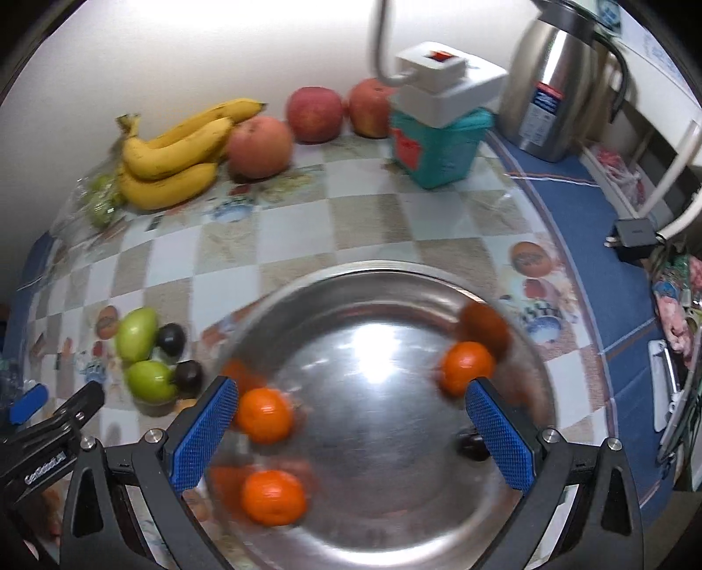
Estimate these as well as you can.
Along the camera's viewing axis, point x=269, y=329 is 0.174 metres out.
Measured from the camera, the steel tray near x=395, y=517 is 0.140 metres away.
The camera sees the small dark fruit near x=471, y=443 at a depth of 0.144 metres.
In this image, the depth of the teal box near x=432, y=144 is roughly 0.197 metres.
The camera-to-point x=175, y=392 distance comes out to 0.167 metres.
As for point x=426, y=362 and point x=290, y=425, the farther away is point x=426, y=362.
